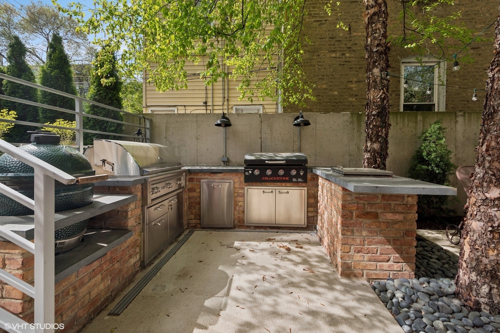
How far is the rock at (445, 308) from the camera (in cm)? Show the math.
Endpoints: (437, 305), (452, 309)
Real size ≈ 10.4 cm
Size in pixels = sqrt((452 - 437)^2 + (309 - 305)^2) = 16 px
Focal length ≈ 220 px
Depth = focal length * real size / size in pixels = 220 * 10.4 / 16 = 143.0 cm
